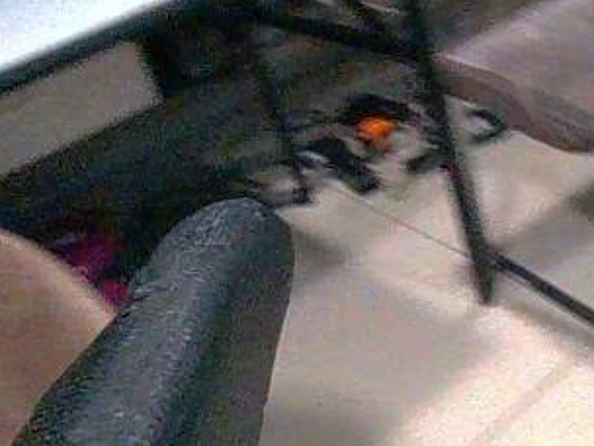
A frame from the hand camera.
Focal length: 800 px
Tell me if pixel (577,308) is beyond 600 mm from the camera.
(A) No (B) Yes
B
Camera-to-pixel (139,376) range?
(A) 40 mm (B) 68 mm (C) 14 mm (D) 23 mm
B
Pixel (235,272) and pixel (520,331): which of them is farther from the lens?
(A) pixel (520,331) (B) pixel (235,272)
A
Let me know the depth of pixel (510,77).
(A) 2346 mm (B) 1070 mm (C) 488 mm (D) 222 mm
B
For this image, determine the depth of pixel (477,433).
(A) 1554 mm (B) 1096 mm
B
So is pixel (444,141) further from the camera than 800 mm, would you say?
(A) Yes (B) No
A
